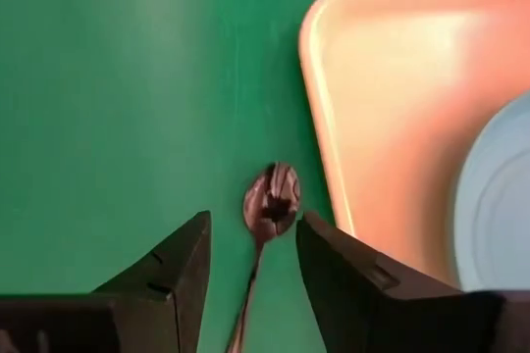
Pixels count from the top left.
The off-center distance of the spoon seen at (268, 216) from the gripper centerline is 0.015m right.
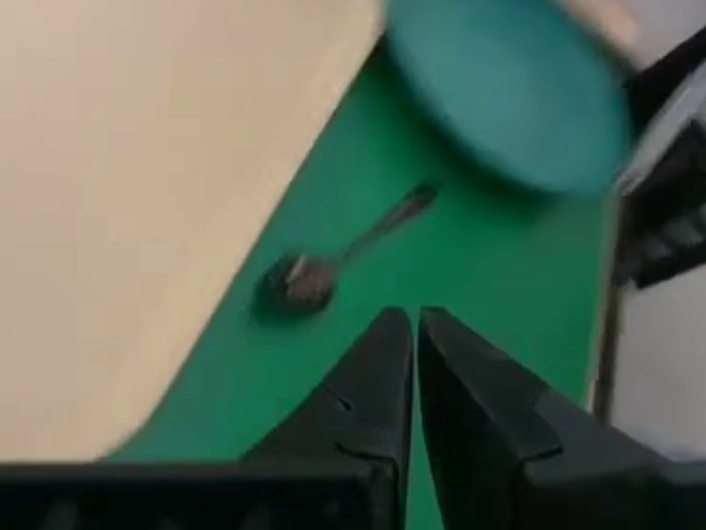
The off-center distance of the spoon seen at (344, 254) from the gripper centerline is 0.021m left.
